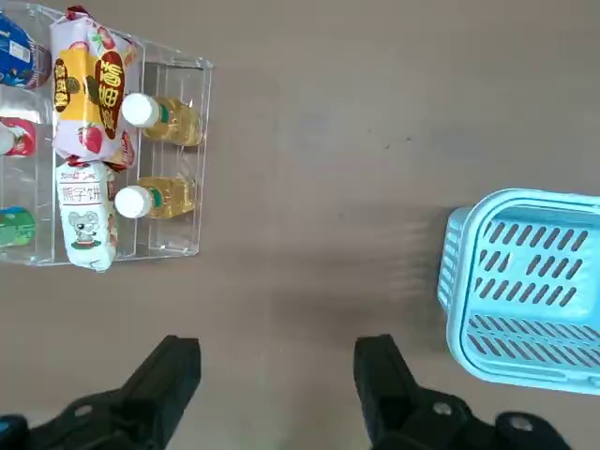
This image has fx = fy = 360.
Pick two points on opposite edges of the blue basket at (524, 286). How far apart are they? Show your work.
Real span ≈ 24.0 cm
Edge pixels: (518, 188), (518, 384)
Span in pixels = 384 − 188 = 196 px
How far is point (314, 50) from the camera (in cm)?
56.8
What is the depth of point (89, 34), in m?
0.420
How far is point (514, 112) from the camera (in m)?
0.563
